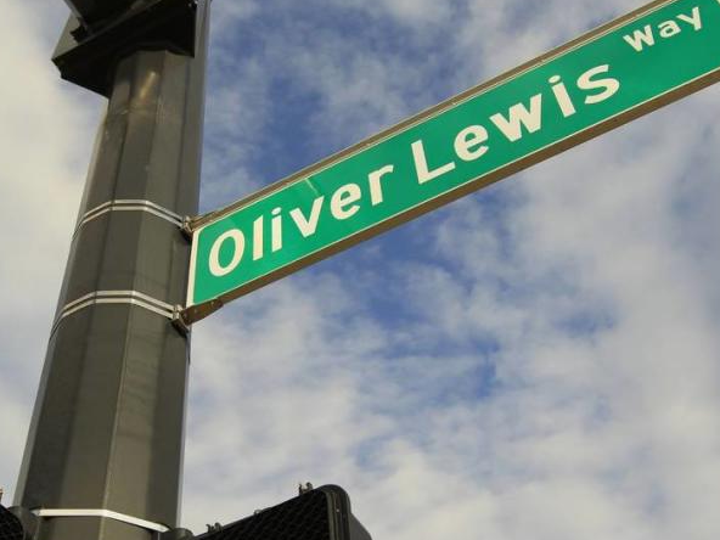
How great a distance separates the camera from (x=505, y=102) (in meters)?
3.36

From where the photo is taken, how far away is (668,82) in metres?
3.20

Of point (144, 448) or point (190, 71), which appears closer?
point (144, 448)

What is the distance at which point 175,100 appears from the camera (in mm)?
3855

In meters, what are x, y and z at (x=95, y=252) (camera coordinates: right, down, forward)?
(-0.87, -0.06, 3.18)

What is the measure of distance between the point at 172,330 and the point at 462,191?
3.37 ft

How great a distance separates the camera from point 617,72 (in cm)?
330

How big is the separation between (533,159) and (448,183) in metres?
0.28

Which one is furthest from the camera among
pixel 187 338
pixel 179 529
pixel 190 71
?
pixel 190 71

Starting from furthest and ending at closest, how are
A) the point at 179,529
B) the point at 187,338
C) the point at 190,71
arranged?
the point at 190,71, the point at 187,338, the point at 179,529

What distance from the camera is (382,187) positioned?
327 centimetres

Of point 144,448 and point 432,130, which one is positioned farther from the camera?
point 432,130

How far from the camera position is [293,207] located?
331cm

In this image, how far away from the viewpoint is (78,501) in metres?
2.47

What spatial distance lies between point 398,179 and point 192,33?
4.30ft

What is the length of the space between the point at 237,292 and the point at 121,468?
74 cm

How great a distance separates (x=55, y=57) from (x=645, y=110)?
246 centimetres

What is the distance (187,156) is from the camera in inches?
146

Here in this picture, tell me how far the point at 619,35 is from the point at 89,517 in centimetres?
234

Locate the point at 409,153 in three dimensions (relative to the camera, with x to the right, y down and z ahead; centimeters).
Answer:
(17, -39, 335)

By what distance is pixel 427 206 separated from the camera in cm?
318

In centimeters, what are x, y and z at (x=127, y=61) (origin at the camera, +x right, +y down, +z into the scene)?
(-96, -86, 403)

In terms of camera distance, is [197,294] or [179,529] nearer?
[179,529]
